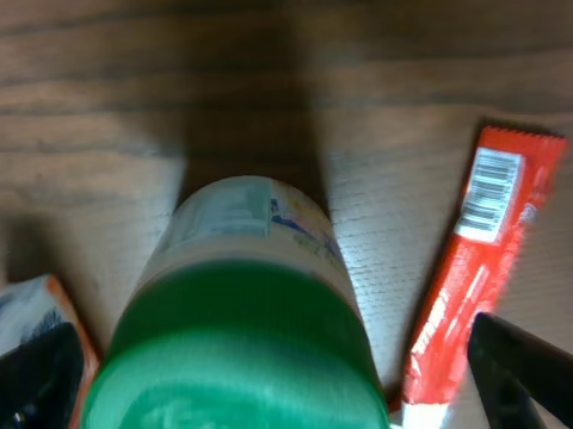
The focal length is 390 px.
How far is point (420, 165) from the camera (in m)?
0.142
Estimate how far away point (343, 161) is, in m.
0.142
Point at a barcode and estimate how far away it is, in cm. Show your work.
Pixel: (494, 174)
Edge pixels: (476, 240), (501, 152)
Span in pixels = √((501 - 476)² + (240 - 152)²) = 91 px
Actual span ≈ 3.3 cm
Distance = focal length × actual span / span in pixels = 390 × 3.3 / 91 = 14.1 cm
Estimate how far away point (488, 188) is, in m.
0.137
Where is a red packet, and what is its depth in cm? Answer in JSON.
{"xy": [518, 155], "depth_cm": 13.5}
